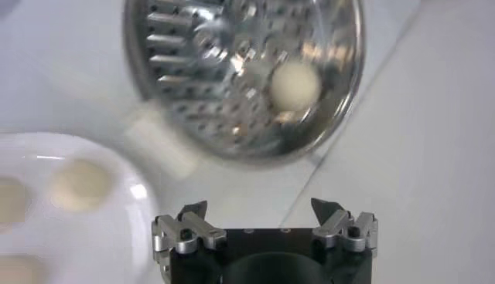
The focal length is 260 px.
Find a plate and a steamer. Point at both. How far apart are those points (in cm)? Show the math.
Plate: at (116, 223), depth ≈ 42.9 cm
Steamer: at (193, 85), depth ≈ 31.9 cm
Gap in the image plane ≈ 25.9 cm
Depth gap = 42.9 − 31.9 = 11.0 cm
Distance = √(gap in the image plane² + depth gap²) = √(25.9² + 11.0²) = 28.1 cm
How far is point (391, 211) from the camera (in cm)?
74.0
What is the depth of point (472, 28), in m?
0.691
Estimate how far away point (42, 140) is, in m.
0.359
